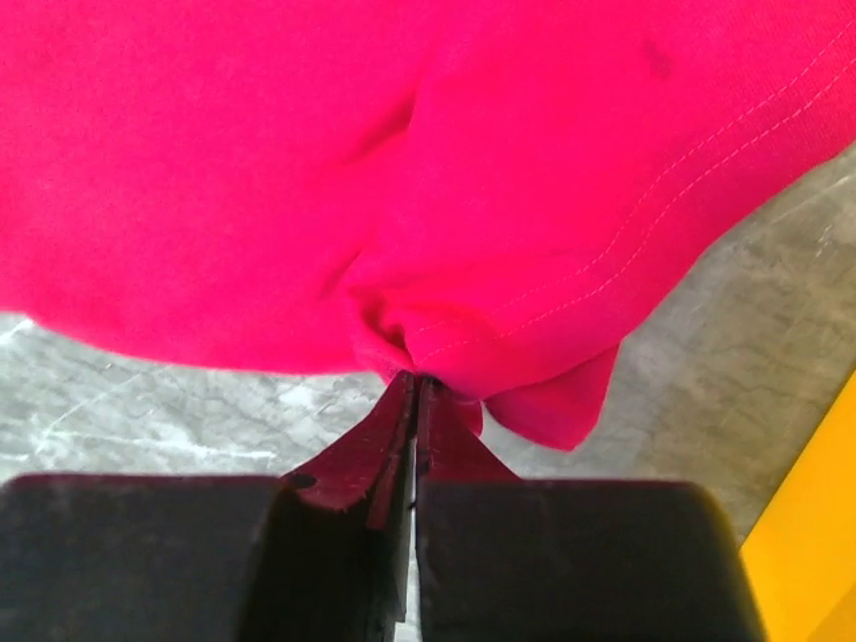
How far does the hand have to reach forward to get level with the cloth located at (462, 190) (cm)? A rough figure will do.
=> Around 3 cm to go.
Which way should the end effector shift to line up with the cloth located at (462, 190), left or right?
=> I'm going with right.
